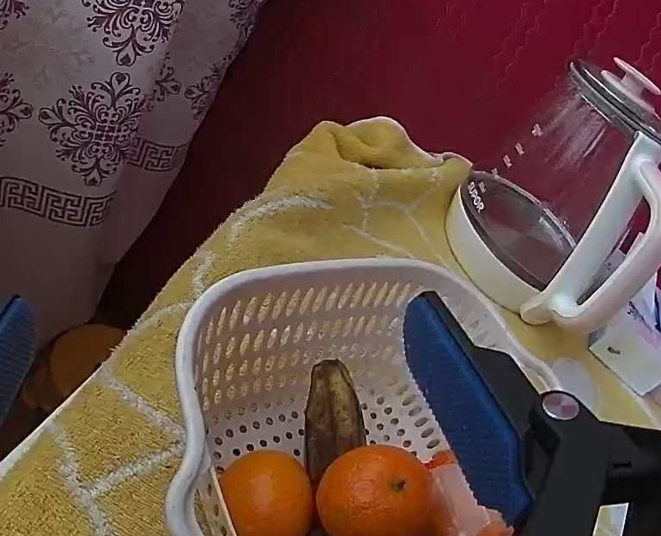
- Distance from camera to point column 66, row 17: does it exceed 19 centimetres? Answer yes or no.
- Yes.
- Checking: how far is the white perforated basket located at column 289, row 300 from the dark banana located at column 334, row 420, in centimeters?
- ~5.4 centimetres.
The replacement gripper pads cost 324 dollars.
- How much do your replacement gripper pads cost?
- The replacement gripper pads cost 324 dollars.
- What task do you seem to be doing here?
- I seem to be picking up or placing fruit in a basket.
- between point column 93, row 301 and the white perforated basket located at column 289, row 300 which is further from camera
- Point column 93, row 301.
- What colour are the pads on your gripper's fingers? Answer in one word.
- Blue
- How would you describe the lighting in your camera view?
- Somewhat dim indoor light
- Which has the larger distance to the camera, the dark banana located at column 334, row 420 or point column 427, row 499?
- The dark banana located at column 334, row 420.
